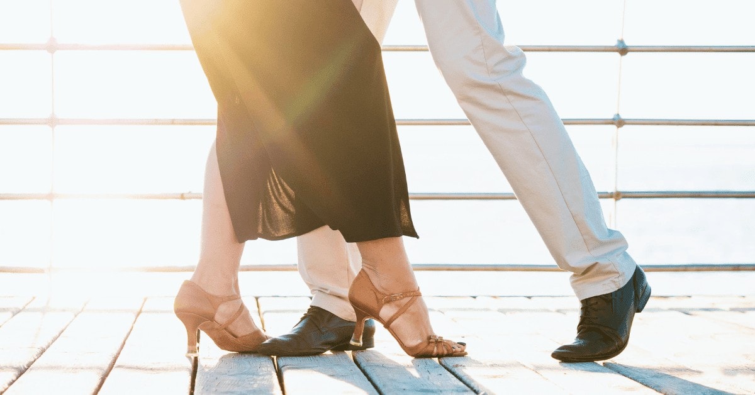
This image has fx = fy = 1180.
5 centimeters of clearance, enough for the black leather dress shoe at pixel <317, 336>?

No.

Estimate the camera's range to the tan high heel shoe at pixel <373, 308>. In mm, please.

2158 millimeters.

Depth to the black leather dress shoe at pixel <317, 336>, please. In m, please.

2.246 meters.

